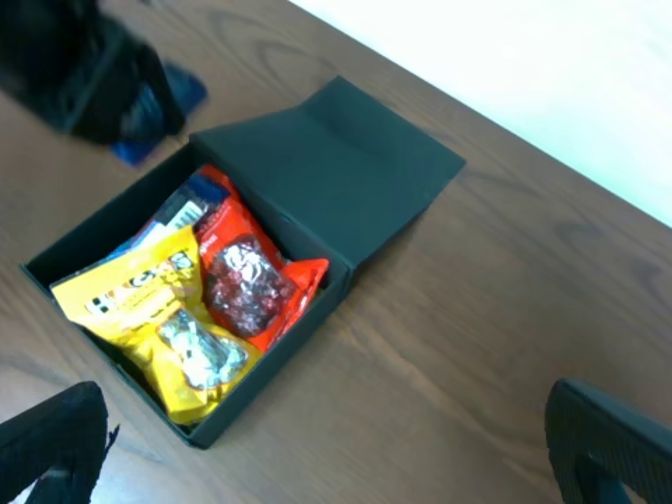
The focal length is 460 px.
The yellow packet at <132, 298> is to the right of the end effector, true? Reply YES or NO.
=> NO
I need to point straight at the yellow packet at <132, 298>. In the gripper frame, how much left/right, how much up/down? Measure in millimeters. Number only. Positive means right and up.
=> [-143, -105]
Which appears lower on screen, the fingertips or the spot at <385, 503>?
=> the spot at <385, 503>
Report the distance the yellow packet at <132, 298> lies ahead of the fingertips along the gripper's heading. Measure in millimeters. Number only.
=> 223
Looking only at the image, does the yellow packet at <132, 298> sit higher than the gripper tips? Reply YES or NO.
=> YES
